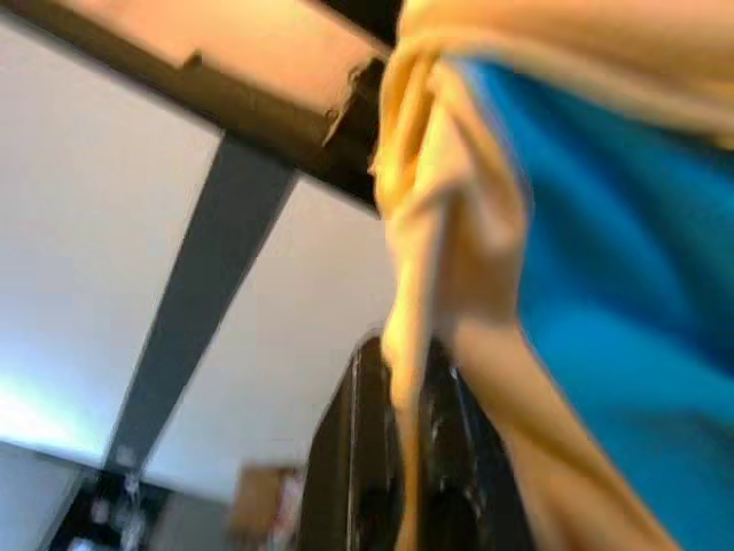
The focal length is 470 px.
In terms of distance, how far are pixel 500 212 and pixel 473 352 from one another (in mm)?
33

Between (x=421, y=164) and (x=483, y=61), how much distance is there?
0.093 feet

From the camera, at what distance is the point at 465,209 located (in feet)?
0.31

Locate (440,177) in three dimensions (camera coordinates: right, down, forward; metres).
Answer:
(0.015, -0.020, 0.093)

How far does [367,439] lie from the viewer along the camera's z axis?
0.251 feet

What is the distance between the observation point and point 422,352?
0.08 metres

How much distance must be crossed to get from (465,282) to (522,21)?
0.06 meters

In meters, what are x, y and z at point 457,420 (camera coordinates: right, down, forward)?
(0.015, 0.025, 0.079)

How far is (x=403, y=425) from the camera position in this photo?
0.257 feet

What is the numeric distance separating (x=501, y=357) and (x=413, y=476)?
1.71 inches

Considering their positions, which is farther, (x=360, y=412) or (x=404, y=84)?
(x=404, y=84)

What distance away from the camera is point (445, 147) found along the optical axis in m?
0.10

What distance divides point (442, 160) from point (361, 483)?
63 millimetres

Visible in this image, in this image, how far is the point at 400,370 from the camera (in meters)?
0.08

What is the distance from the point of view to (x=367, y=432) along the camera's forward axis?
7.7cm

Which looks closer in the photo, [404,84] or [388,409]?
[388,409]

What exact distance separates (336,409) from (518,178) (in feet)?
0.20

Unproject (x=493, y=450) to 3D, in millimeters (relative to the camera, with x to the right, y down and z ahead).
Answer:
(21, 29, 77)

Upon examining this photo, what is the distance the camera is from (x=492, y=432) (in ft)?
0.27

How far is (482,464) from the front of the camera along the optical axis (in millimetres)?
74
